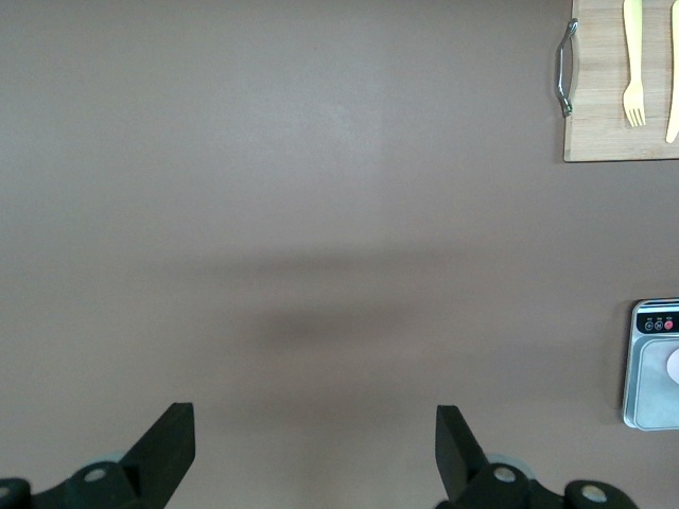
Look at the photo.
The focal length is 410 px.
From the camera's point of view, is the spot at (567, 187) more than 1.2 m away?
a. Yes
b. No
b
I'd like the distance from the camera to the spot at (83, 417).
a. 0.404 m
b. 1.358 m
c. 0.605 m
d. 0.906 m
c
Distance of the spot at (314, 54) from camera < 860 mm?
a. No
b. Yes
b
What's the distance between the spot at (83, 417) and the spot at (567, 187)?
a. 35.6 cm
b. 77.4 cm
b
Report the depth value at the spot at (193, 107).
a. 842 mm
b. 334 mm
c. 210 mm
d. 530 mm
d
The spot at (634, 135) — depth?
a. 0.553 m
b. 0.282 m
a
